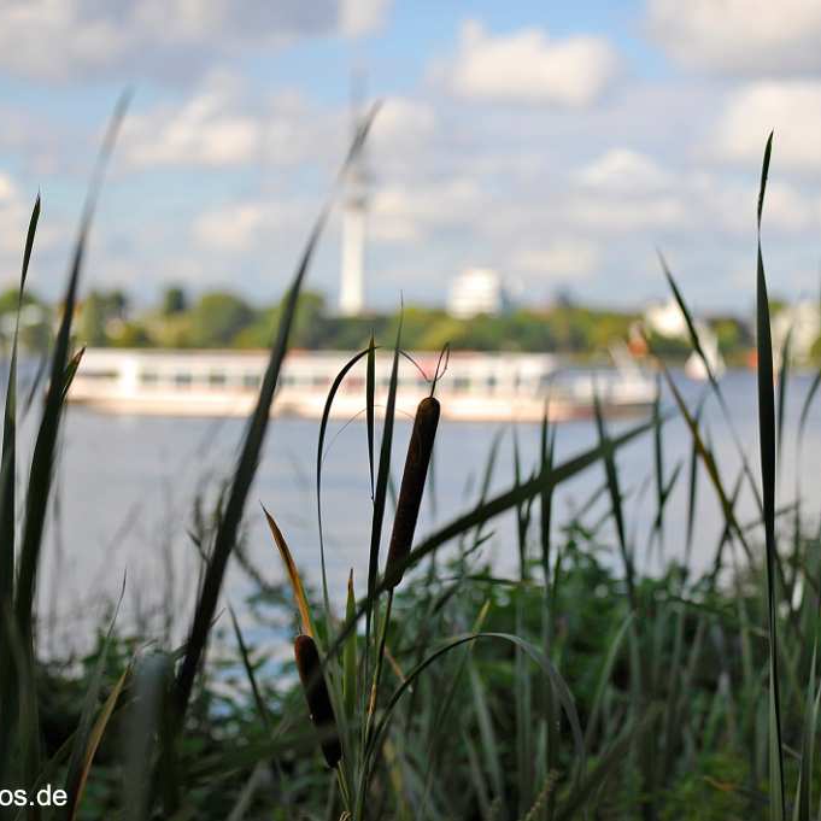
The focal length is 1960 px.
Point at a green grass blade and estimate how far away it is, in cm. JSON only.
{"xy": [247, 464], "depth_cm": 158.0}
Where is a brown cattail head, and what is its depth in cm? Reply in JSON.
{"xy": [414, 485], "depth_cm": 193.6}
